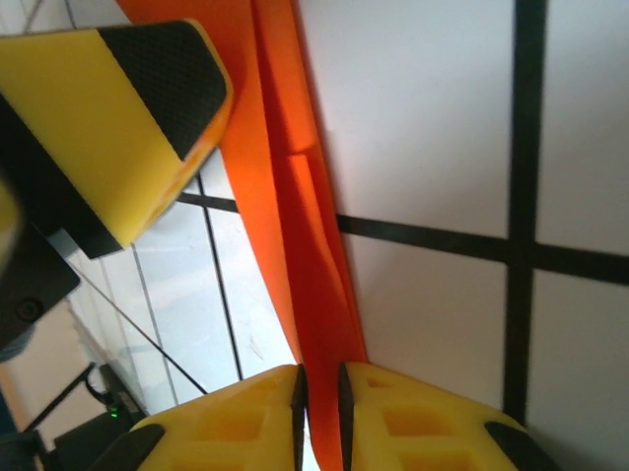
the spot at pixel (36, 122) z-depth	7 cm
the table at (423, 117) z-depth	6 cm
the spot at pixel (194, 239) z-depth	15 cm
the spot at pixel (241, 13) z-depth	8 cm
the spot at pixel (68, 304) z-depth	59 cm
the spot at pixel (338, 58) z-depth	7 cm
